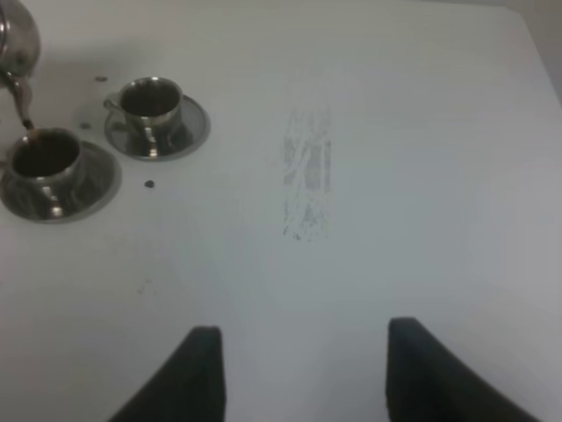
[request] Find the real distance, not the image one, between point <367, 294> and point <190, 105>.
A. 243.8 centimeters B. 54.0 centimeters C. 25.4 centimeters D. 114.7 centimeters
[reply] C.
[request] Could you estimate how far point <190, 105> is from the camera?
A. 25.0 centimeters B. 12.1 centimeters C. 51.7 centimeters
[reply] C.
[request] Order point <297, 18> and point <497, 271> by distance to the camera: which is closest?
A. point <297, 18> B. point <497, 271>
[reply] B.
